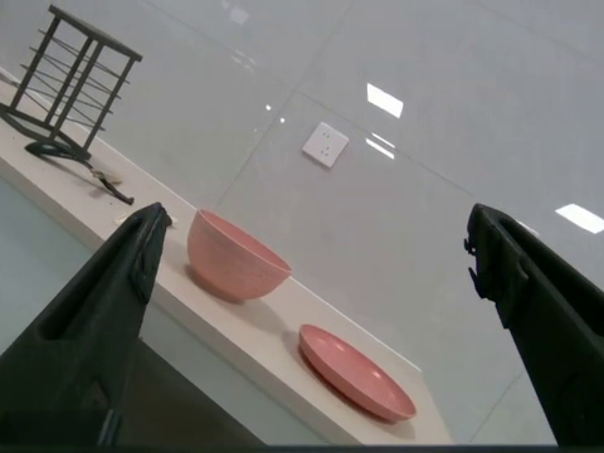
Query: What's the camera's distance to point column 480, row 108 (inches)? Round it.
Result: About 37in.
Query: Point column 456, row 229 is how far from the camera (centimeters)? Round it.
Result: About 93cm.
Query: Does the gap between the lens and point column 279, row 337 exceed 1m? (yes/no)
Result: No.
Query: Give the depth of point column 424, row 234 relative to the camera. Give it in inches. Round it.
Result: About 37in.
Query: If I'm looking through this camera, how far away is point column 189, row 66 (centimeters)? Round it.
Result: About 109cm.
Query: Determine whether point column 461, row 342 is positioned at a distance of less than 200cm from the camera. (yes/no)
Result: Yes.
